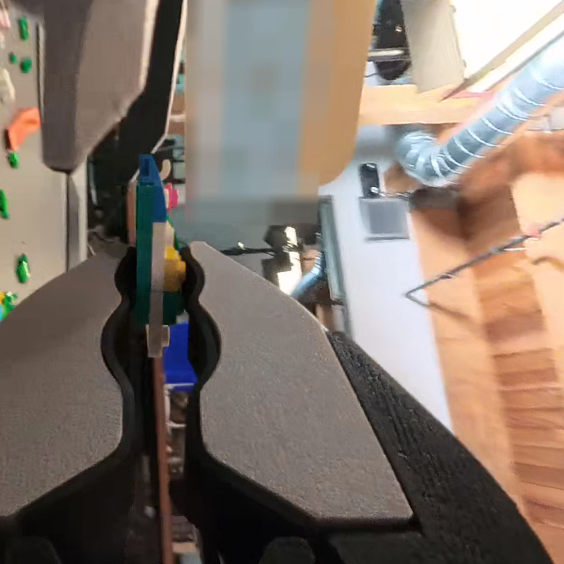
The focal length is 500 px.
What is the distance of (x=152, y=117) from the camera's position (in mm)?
153

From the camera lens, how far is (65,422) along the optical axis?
69mm

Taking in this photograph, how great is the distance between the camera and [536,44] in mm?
792

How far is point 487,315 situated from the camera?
444.9 cm

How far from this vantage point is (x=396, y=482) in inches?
2.87

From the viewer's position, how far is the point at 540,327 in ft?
12.929

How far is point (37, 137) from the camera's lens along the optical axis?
16.27 inches

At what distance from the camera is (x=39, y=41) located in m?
0.429

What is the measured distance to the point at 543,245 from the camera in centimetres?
334.9
